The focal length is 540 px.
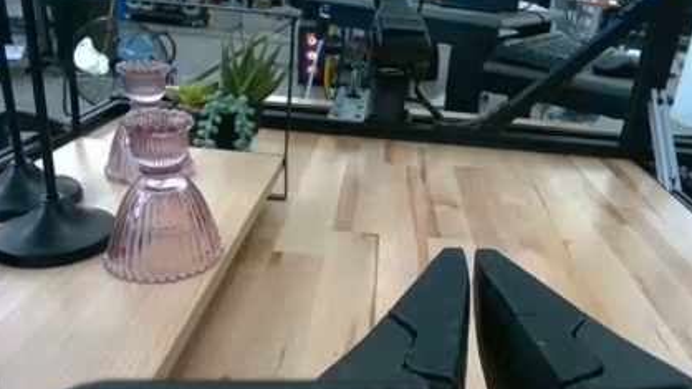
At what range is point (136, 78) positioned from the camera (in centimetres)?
45.6

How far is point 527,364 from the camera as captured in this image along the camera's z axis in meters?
0.069

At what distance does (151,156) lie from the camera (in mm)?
387

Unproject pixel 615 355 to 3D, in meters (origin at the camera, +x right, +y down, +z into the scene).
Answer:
(0.032, 0.019, 0.061)

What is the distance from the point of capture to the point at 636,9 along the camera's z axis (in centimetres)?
69.3

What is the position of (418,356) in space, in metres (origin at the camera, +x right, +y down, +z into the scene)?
(0.009, 0.019, 0.063)

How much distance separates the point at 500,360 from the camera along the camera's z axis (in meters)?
0.083

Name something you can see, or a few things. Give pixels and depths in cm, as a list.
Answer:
- pink holder [159,211]: 37.2 cm

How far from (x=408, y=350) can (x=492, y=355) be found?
2.9 centimetres

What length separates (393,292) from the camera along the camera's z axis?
1.460 feet

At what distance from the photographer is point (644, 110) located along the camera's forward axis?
731 millimetres

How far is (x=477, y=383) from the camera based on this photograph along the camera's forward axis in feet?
1.138
